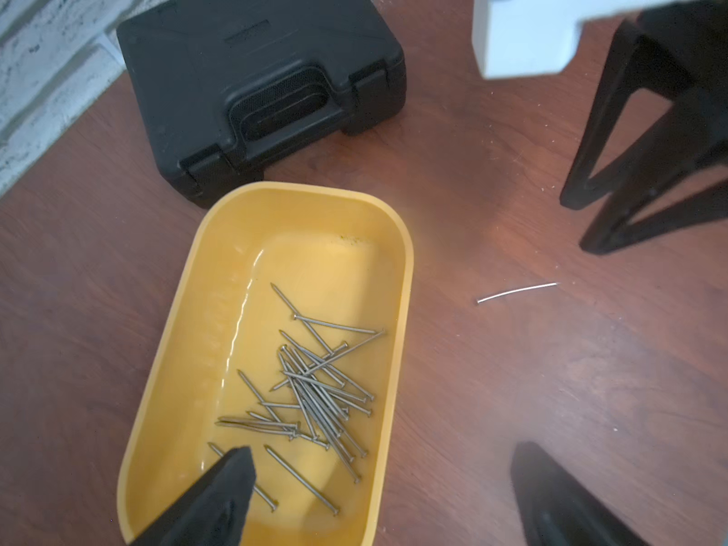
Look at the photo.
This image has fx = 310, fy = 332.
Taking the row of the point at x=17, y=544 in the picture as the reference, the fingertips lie above it.
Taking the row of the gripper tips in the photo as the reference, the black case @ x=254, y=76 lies above it.
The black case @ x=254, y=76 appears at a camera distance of 26.6 centimetres.
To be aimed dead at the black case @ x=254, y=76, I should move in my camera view up.
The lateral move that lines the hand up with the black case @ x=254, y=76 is 11.4 centimetres to the left.
